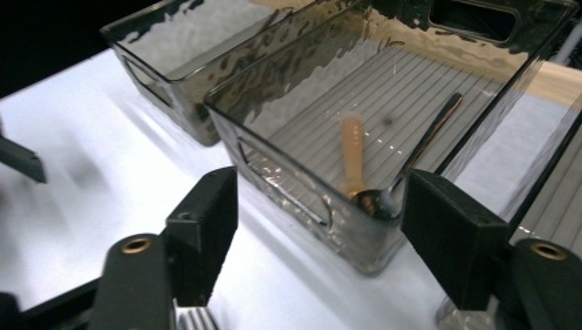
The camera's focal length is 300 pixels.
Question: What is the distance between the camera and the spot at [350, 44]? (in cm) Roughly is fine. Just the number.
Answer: 30

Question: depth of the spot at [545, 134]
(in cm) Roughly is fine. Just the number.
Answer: 25

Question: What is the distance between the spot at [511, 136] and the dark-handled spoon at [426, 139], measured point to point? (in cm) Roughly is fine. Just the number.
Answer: 7

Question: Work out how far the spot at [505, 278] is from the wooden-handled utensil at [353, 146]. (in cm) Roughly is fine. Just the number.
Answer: 20

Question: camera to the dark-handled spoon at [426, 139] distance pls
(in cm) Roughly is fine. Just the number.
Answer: 26

